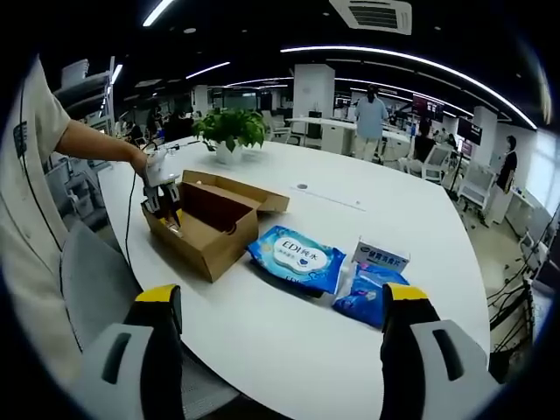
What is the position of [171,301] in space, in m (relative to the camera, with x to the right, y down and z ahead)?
(-0.059, 0.051, 0.077)

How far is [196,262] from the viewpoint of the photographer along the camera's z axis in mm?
312

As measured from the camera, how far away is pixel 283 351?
21.4 cm

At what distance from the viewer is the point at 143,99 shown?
13.184ft

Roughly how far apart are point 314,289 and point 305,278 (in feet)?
0.08

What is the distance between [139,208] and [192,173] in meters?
0.26

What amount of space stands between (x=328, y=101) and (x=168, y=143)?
16.895 feet

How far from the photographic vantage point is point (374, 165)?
0.95 m

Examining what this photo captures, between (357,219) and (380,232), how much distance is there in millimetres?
81

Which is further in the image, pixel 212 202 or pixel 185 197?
pixel 185 197

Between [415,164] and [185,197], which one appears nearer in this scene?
[185,197]

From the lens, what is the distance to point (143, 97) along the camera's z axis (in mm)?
3988

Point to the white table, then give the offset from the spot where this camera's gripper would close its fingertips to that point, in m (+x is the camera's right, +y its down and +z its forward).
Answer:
(350, 210), offset (0.206, -0.045, 0.423)

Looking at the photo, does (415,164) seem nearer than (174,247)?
No

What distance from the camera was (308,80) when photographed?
15.527 feet

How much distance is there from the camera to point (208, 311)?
0.27 metres

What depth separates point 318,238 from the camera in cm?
44.3

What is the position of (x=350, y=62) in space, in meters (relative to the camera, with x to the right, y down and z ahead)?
(2.014, -4.196, 3.853)
